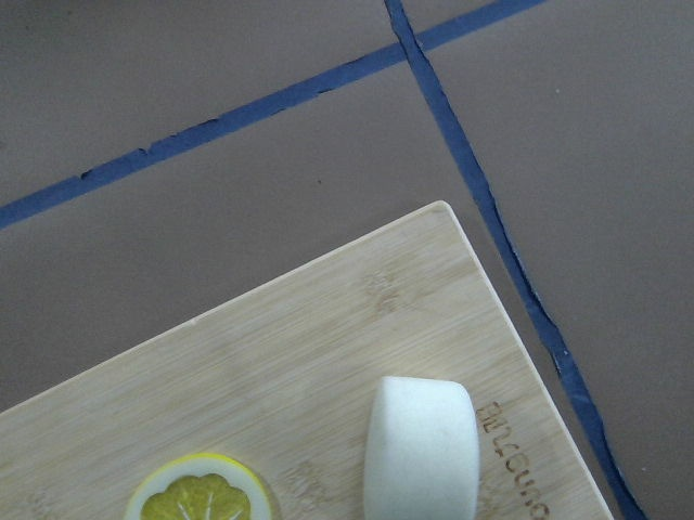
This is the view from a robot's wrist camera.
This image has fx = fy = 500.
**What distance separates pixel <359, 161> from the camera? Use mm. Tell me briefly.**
By my estimate, pixel <359, 161> is 235 mm from the camera.

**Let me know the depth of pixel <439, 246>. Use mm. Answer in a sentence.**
Seen from the camera, pixel <439, 246> lies at a depth of 215 mm.

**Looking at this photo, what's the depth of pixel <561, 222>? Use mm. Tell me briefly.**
Pixel <561, 222> is at a depth of 233 mm.

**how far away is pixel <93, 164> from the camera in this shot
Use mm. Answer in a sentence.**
Seen from the camera, pixel <93, 164> lies at a depth of 234 mm.

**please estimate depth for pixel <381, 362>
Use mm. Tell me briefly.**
The photo places pixel <381, 362> at a depth of 210 mm.

